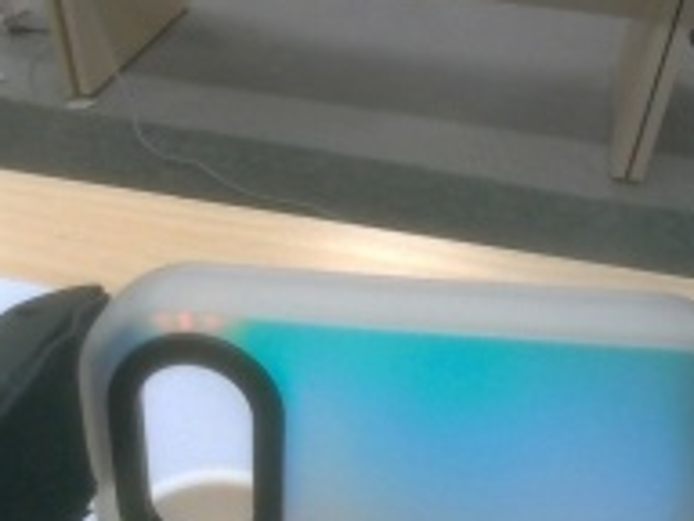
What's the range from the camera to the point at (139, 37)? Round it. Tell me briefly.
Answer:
It's roughly 1.9 metres from the lens.
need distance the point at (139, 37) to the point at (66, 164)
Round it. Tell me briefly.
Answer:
About 0.5 metres apart.
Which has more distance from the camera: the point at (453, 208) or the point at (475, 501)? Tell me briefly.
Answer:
The point at (453, 208) is the more distant one.
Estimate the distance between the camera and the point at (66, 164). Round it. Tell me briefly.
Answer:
1.6 metres from the camera.
